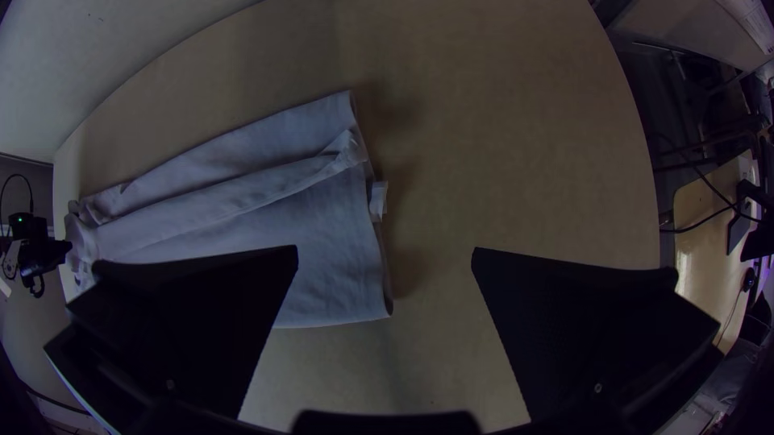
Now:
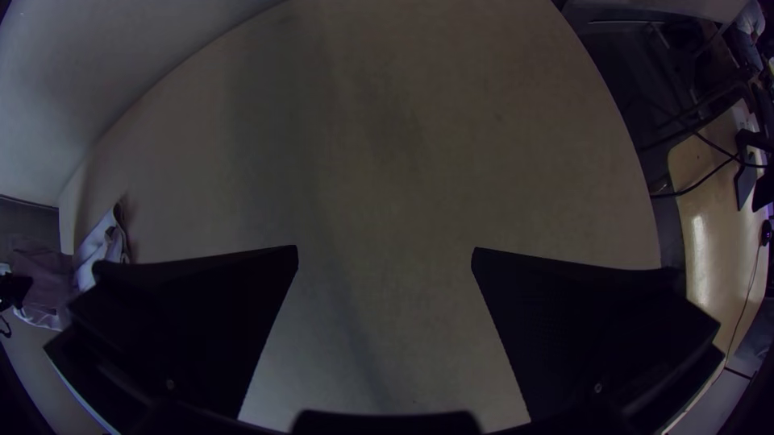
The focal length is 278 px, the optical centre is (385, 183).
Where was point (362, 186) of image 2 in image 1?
[416, 196]
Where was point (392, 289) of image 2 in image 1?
[432, 300]
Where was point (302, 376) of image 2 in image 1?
[325, 375]
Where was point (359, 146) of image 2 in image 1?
[417, 153]
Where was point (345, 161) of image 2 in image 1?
[401, 167]
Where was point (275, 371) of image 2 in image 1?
[296, 368]
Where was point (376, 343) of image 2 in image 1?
[408, 348]
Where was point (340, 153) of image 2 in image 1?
[396, 158]
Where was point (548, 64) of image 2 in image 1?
[599, 101]
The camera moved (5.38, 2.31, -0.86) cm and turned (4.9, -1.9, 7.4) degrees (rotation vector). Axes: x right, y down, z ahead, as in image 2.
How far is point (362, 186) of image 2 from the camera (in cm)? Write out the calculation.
Match in image 1: (416, 196)
Lens distortion: small
With the camera's turn undone = (416, 196) rotated by (-4.9, 1.9, -7.4) degrees = (429, 215)
Parallax in x = 429 - 362 = 67 px
Pixels from centre = 429 - 385 = 44 px
Depth = (focal length × move right - pixels from centre × move ahead) / parallax = (278 × 5.38 - 44 × (-0.86)) / 67 = (1495.64 - (-37.84)) / 67 = 1533.48 / 67 = 22.9 cm
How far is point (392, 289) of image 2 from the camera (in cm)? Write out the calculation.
Match in image 1: (432, 300)
Lens distortion: too large to triangulate
Depth ≈ 21.3 cm
